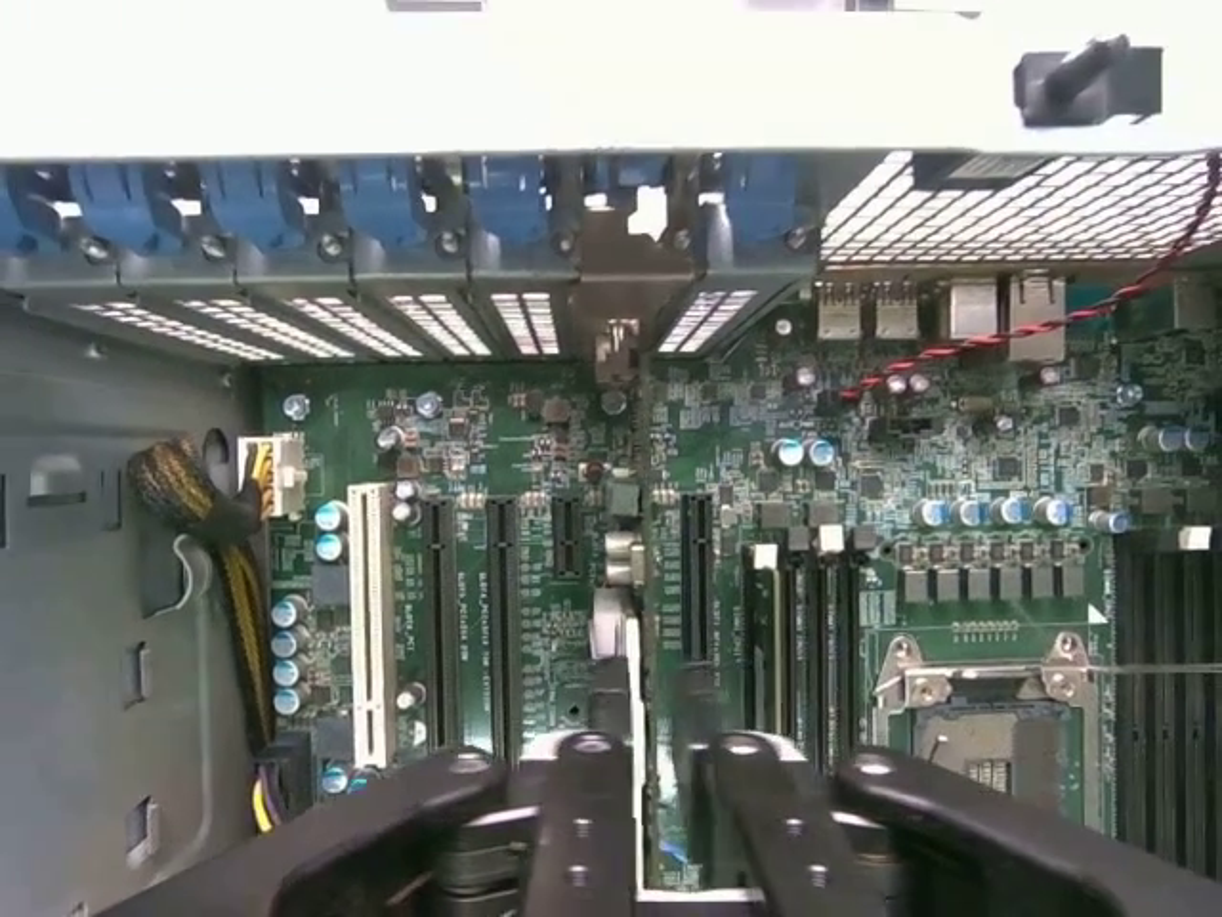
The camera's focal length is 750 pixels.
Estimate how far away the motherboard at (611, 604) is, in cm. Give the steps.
Actual size ≈ 28.6 cm
Edge pixels: (273, 648), (1190, 529)
Size in pixels = √((1190 − 273)² + (648 − 529)²) = 925 px
Depth = focal length × actual size / size in pixels = 750 × 28.6 / 925 = 23.2 cm
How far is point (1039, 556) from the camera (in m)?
0.246
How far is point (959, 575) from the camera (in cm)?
24.2
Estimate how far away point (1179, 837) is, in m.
0.247
